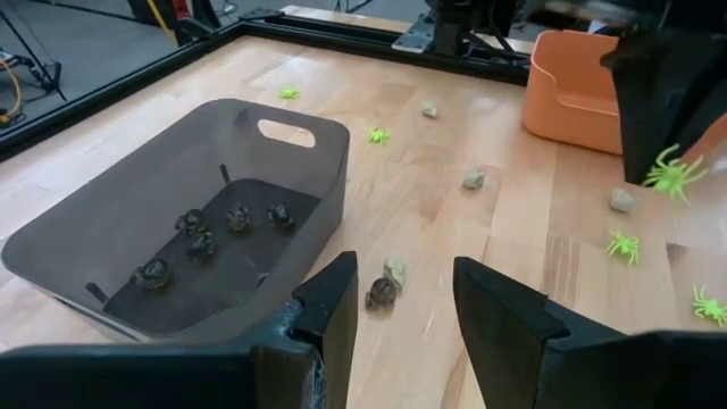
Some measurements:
### Which is the far one, the point at 581,307 or the point at 470,185?
The point at 470,185.

### What is the depth value of the grey tray at pixel 119,210?
About 26.0 centimetres.

### Which one is closer up, the point at 177,59 or the point at 594,281?
The point at 594,281.

### From the camera's point of view, which is nearer: the point at 323,143 or the point at 650,80?
The point at 650,80.

